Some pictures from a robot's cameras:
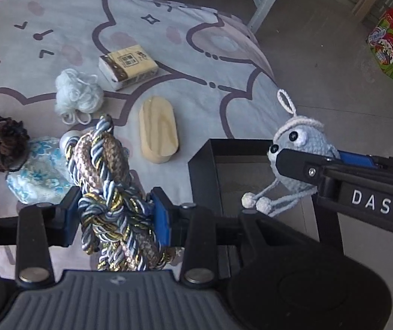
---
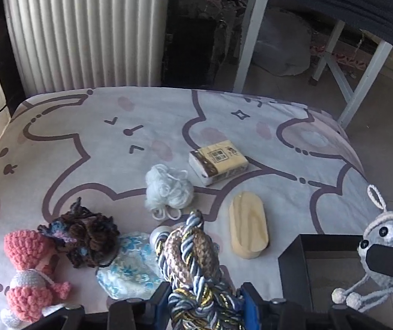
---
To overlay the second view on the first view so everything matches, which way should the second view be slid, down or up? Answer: Up.
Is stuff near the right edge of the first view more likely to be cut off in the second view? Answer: Yes.
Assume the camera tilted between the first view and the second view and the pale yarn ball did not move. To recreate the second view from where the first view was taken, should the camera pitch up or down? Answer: Up.
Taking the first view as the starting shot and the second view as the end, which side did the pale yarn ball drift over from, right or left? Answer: Left.
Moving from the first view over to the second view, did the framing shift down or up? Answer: Up.
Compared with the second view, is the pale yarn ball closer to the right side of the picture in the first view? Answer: No.
